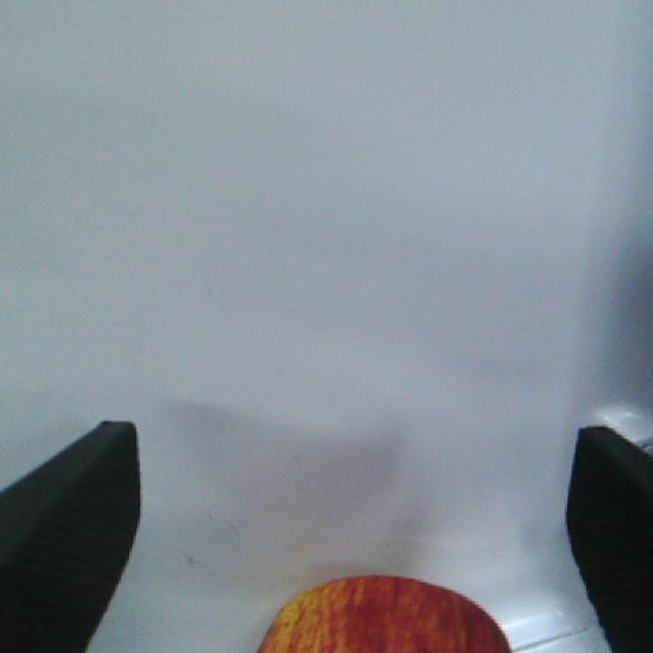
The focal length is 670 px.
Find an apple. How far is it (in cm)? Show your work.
Position in the image: (359, 612)
Endpoints: (278, 614), (487, 614)
Apparent span = 487 - 278 = 209 px
Actual span ≈ 5.8 cm
Depth = focal length × actual span / apparent span = 670 × 5.8 / 209 = 18.6 cm
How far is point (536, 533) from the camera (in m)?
0.202
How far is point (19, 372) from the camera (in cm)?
16.0
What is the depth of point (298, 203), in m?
0.154
